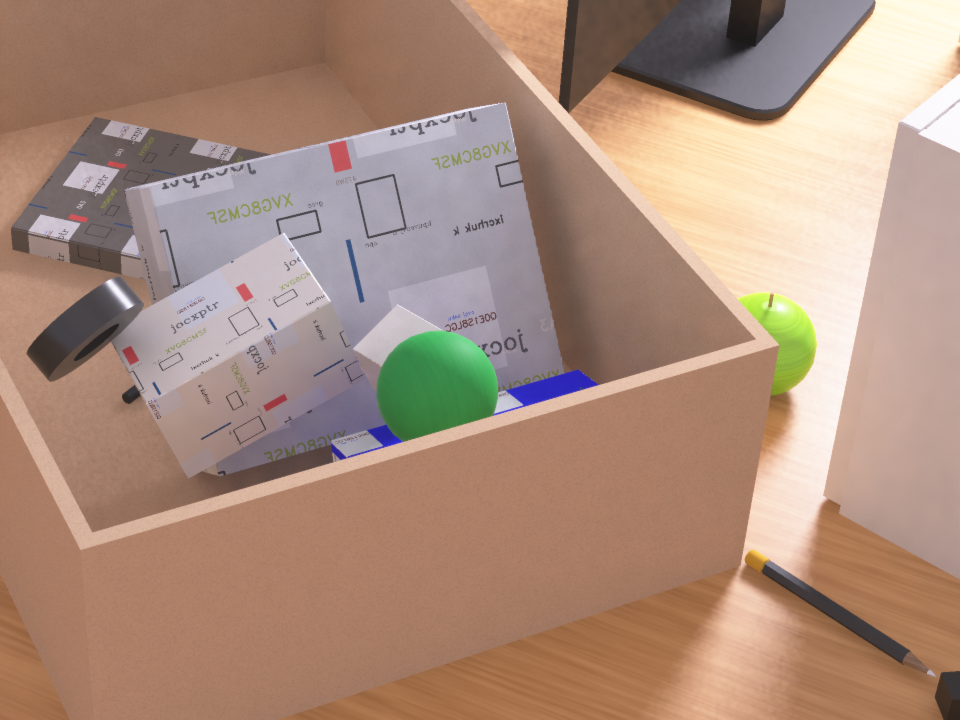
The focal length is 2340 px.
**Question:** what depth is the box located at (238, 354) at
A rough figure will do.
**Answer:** ~4 feet

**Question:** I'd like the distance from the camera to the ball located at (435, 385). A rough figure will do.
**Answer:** ~4 feet

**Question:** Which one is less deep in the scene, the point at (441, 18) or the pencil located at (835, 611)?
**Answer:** the pencil located at (835, 611)

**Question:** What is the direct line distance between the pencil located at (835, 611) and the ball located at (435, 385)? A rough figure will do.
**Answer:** ~1 foot

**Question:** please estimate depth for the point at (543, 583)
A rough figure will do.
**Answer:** ~4 feet

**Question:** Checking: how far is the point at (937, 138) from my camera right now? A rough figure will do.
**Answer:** ~4 feet

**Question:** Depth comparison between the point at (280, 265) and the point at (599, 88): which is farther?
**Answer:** the point at (599, 88)

